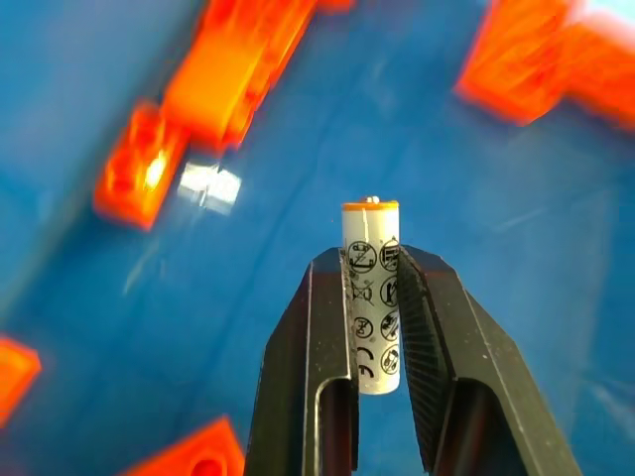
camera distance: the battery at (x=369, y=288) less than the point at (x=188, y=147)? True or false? True
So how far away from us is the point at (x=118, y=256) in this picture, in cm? Maybe 11.9cm.
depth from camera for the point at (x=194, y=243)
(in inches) Approximately 5.0in.
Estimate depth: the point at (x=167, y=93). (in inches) About 5.0in.
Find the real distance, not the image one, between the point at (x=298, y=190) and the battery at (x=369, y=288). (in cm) About 5.5cm apart.
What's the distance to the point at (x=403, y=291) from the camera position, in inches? That's 3.5in.
